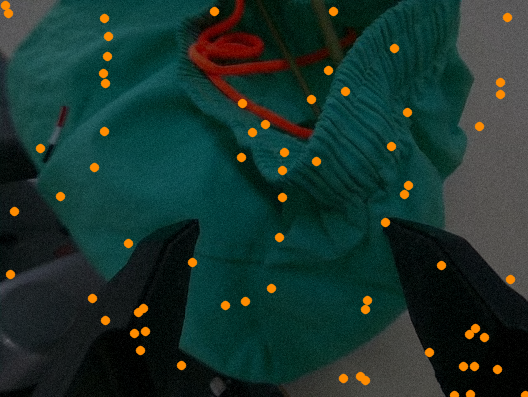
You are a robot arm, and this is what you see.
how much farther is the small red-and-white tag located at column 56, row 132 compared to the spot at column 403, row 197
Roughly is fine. roughly 0.07 m
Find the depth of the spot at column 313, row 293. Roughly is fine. roughly 0.11 m
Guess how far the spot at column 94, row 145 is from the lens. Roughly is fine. roughly 0.14 m
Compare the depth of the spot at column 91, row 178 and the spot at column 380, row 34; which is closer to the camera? the spot at column 380, row 34
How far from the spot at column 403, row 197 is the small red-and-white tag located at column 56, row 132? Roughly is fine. roughly 0.18 m
